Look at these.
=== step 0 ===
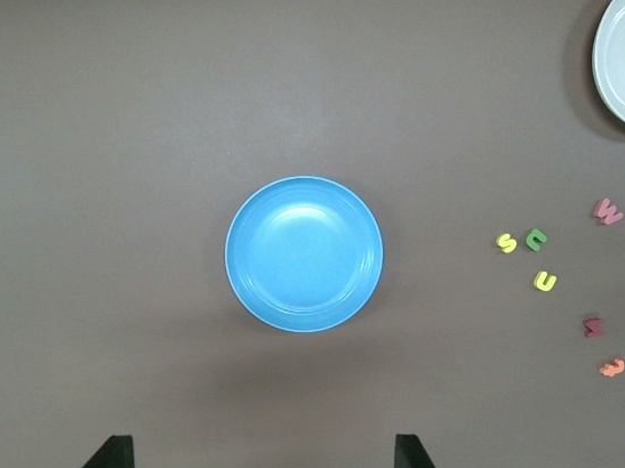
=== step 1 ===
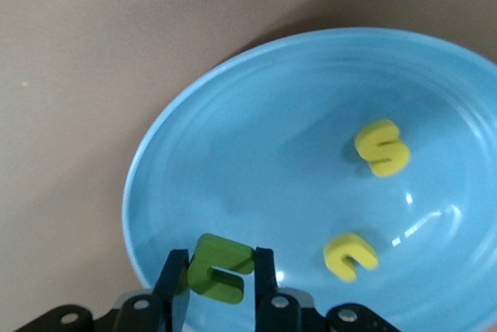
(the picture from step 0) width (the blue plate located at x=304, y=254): 196 mm.
